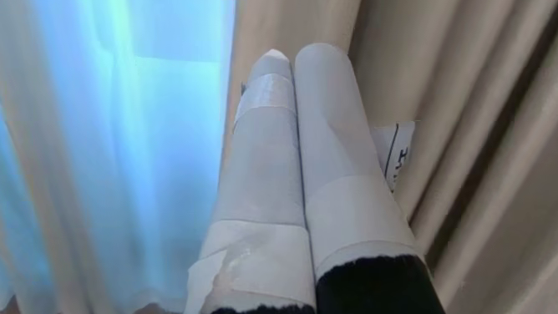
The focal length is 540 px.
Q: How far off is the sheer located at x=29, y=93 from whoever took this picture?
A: 24.2 inches.
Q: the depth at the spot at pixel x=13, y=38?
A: 22.0 inches.
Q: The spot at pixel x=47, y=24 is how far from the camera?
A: 22.0 inches.
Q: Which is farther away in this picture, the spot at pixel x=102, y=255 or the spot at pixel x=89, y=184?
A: The spot at pixel x=102, y=255.
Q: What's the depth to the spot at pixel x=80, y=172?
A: 28.8 inches.
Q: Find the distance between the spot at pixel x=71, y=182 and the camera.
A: 29.2 inches.
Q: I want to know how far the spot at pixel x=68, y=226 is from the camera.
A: 31.9 inches.
